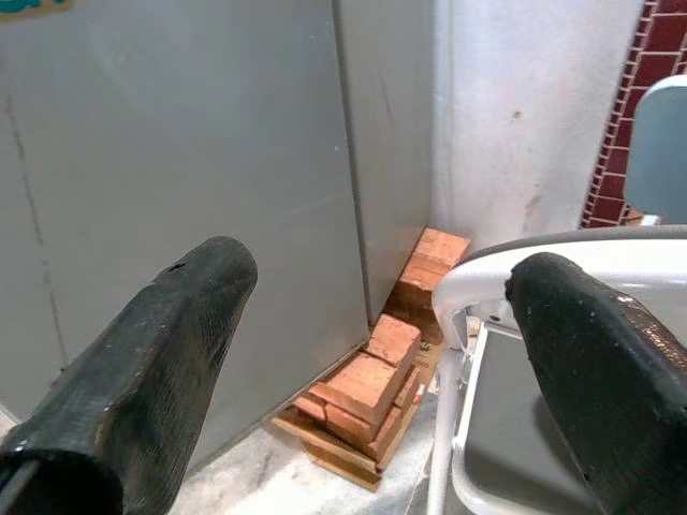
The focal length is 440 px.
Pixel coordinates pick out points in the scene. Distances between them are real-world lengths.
Q: dist pixel (424, 206) to pixel (121, 67)? A rough figure will do.
A: 707 millimetres
Q: Looking at this photo, what's the depth of pixel (362, 190)? A rough figure will do.
A: 653 millimetres
Q: between pixel (33, 175) and pixel (532, 341) which is further from camera
A: pixel (33, 175)
Q: How far do you reckon pixel (45, 217) is from pixel (532, 341)? A rough figure will do.
A: 376 millimetres
Q: What is the depth value of pixel (45, 217)? A rough figure will do.
A: 344 millimetres
Q: Which is the more faraway one, pixel (121, 67) or pixel (346, 477)?
A: pixel (346, 477)
